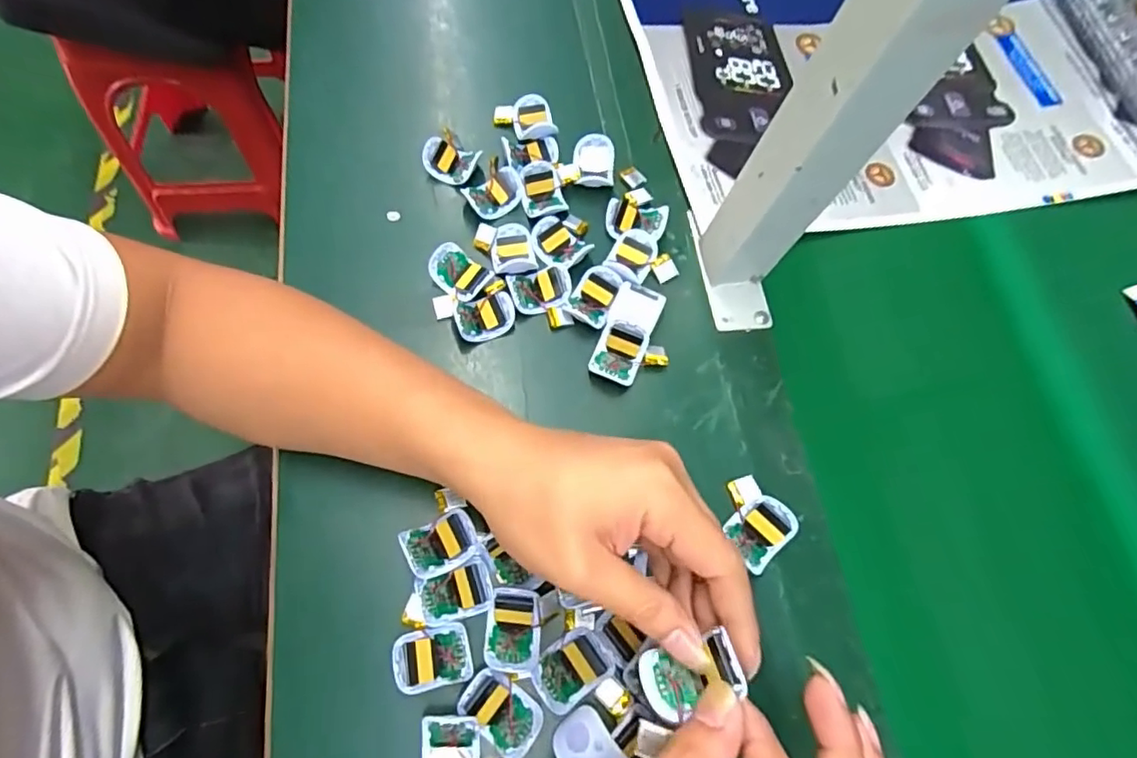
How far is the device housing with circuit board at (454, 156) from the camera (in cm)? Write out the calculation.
Opposite edges: (423, 144), (474, 178)
True size: about 4.6 cm
Size in the image = sqrt((474 - 423)^2 + (178 - 144)^2) = 61 px
Focal length: about 600 px
Depth = focal length * true size / size in the image = 600 * 4.6 / 61 = 45.2 cm
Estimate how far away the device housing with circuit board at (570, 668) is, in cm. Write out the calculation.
Opposite edges: (539, 696), (602, 644)
True size: about 4.4 cm
Size in the image = sqrt((602 - 539)^2 + (696 - 644)^2) = 82 px
Depth = focal length * true size / size in the image = 600 * 4.4 / 82 = 32.2 cm
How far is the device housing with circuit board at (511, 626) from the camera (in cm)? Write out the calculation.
Opposite edges: (516, 587), (509, 674)
True size: about 4.8 cm
Size in the image = sqrt((516 - 509)^2 + (674 - 587)^2) = 87 px
Depth = focal length * true size / size in the image = 600 * 4.8 / 87 = 33.1 cm
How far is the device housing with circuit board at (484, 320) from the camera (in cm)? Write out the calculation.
Opposite edges: (455, 329), (514, 306)
True size: about 4.3 cm
Size in the image = sqrt((514 - 455)^2 + (329 - 306)^2) = 63 px
Depth = focal length * true size / size in the image = 600 * 4.3 / 63 = 41.0 cm
